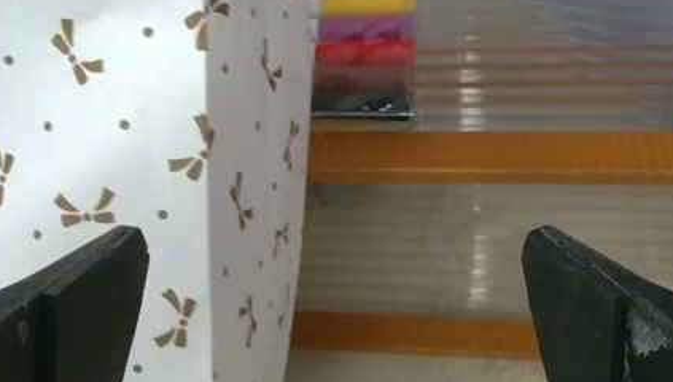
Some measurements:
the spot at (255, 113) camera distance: 20.7 cm
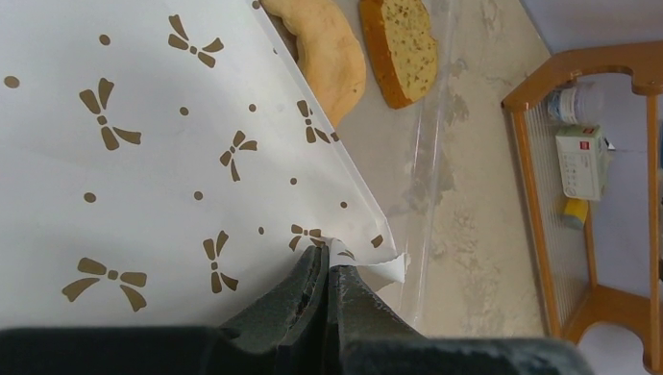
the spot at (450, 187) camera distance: 47.8 cm
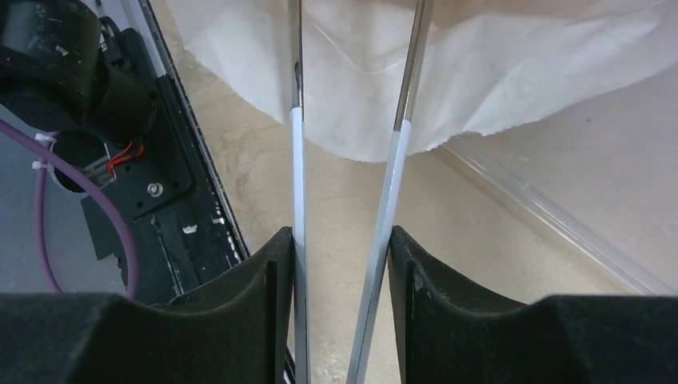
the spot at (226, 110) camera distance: 33.5 cm
